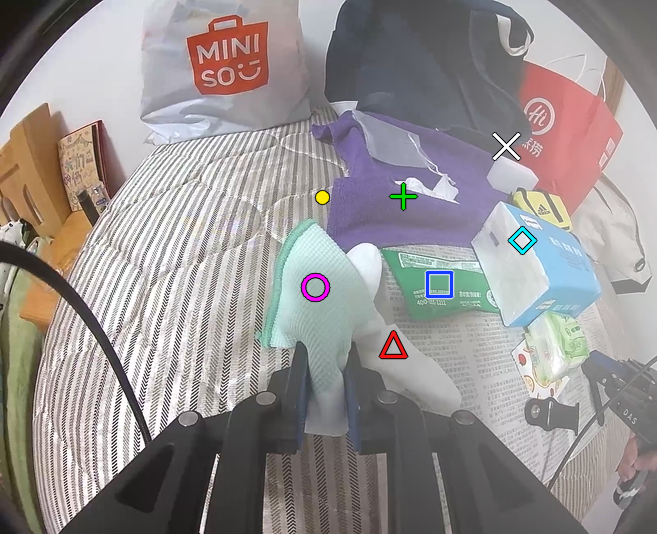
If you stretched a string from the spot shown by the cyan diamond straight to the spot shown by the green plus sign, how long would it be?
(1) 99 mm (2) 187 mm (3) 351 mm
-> (1) 99 mm
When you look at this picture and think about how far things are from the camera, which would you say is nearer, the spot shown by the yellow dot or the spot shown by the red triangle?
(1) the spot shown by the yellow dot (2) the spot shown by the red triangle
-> (2) the spot shown by the red triangle
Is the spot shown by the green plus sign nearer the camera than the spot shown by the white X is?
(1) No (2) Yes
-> (2) Yes
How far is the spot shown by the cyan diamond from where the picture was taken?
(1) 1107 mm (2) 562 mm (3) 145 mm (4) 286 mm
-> (3) 145 mm
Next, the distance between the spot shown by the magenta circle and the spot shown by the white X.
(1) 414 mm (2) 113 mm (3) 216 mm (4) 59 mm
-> (1) 414 mm
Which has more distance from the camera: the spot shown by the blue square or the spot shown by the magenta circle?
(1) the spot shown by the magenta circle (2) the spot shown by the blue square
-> (2) the spot shown by the blue square
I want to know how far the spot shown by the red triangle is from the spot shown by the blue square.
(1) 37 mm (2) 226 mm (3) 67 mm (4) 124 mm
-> (3) 67 mm
